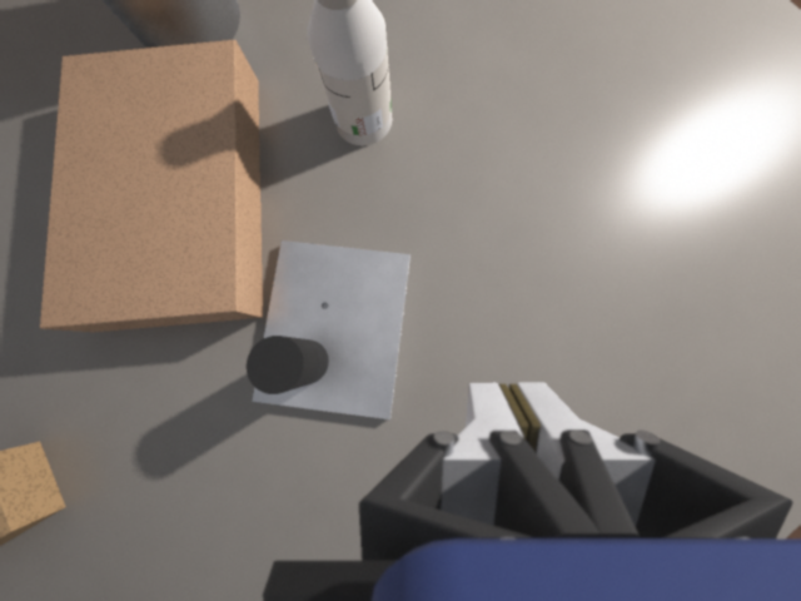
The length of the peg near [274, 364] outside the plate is 67 mm.
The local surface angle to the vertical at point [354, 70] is 0 degrees.
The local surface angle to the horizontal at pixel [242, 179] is 89 degrees.
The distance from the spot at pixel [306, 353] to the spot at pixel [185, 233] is 142 mm.
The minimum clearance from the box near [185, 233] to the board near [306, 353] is 7 mm.
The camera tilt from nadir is 9 degrees.
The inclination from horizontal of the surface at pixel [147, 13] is 87 degrees.
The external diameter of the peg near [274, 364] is 37 mm.
